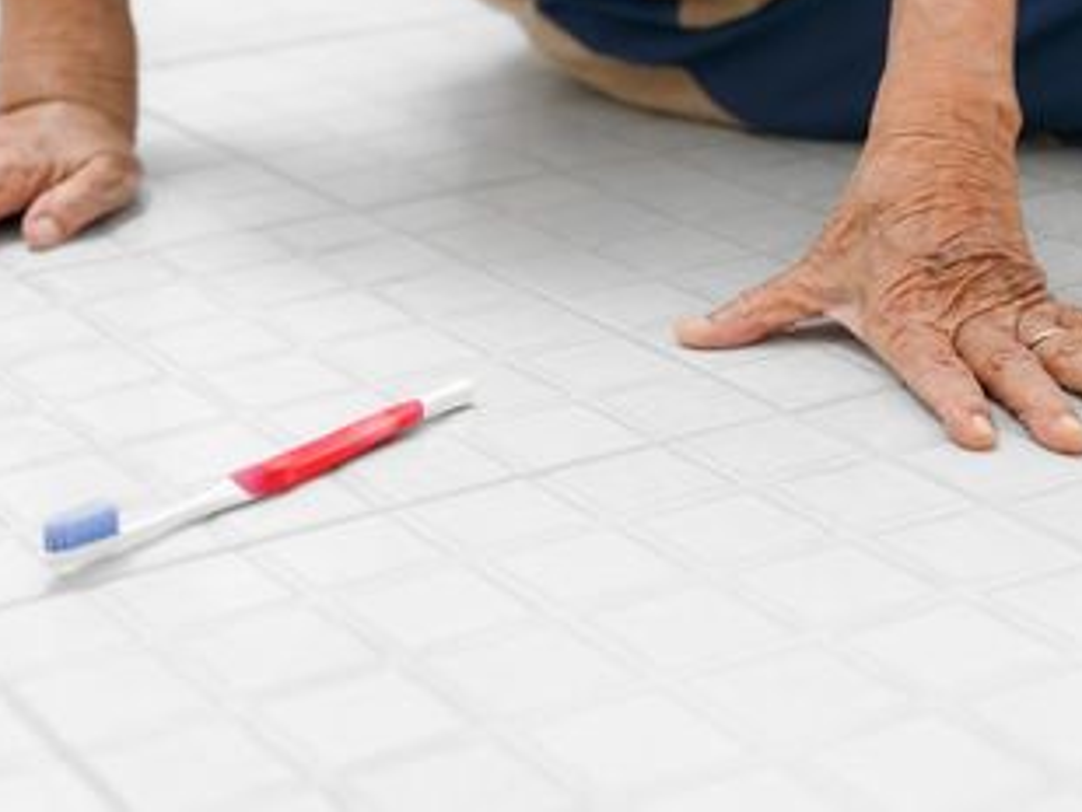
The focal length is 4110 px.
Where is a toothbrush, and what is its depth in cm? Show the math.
Pixel: (236, 488)
Edge pixels: (47, 554), (470, 397)
Size in the image = sqrt((470 - 47)^2 + (554 - 397)^2) = 451 px
Actual size: about 17.0 cm
Depth = focal length * actual size / size in the image = 4110 * 17.0 / 451 = 154.9 cm
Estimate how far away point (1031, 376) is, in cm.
163.8
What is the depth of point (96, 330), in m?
1.78
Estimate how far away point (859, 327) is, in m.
1.70
